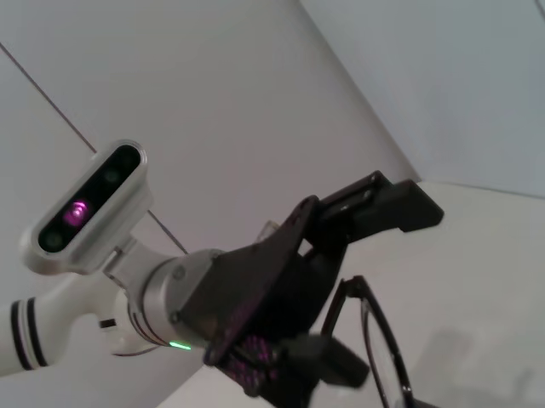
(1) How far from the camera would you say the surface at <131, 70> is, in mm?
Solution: 694
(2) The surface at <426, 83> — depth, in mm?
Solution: 655
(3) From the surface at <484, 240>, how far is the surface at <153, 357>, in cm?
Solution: 50.3
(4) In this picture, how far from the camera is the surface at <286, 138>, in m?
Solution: 0.764
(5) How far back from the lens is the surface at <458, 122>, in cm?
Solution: 66.5
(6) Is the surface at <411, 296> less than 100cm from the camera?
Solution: Yes
